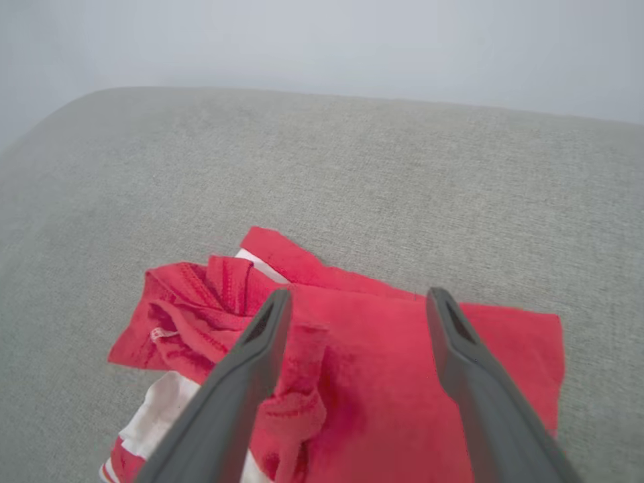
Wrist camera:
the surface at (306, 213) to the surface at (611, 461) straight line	23.4 cm
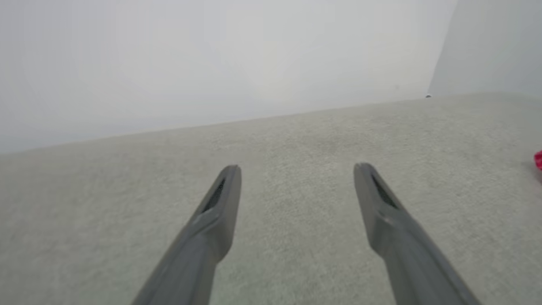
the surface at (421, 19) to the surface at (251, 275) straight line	61.7 cm
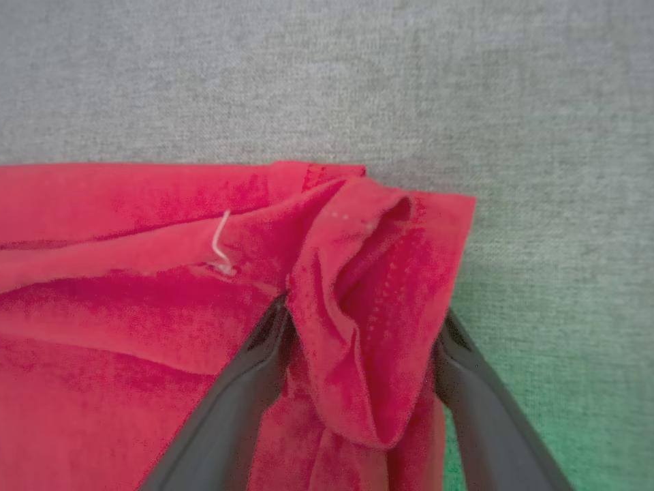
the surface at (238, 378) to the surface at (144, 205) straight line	7.1 cm
